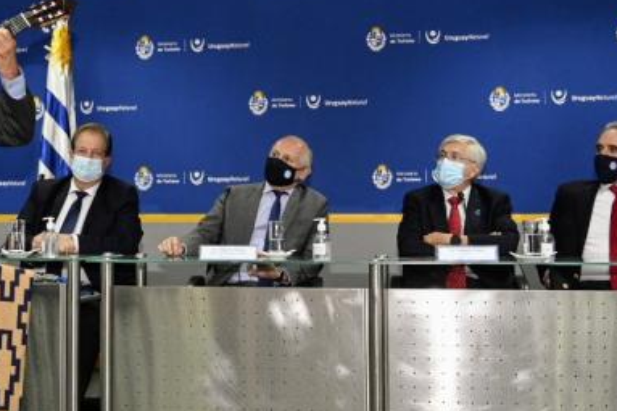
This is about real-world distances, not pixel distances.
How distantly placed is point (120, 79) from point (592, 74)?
2.92 m

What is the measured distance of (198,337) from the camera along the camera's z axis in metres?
4.59

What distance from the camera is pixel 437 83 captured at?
7.52 meters

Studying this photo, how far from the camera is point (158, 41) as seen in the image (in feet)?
25.3

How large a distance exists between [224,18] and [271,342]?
3597 mm

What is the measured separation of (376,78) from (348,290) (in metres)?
3.25

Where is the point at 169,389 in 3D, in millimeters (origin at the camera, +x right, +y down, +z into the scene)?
(-529, 698, 4600)

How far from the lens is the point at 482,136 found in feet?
24.6

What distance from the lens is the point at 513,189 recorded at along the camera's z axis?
749cm

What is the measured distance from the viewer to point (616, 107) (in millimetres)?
7415

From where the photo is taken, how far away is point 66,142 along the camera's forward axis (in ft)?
24.0

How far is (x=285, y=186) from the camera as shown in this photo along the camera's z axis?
223 inches

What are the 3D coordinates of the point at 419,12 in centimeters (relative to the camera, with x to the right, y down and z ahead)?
(68, -120, 754)

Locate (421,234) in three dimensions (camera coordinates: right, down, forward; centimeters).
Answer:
(49, 13, 545)

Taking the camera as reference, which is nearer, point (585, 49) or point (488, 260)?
point (488, 260)

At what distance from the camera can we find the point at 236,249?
179 inches

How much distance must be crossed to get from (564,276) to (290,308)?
1.22 metres

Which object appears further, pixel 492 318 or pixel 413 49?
pixel 413 49

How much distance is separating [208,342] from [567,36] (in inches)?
150

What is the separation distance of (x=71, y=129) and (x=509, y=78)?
2700mm
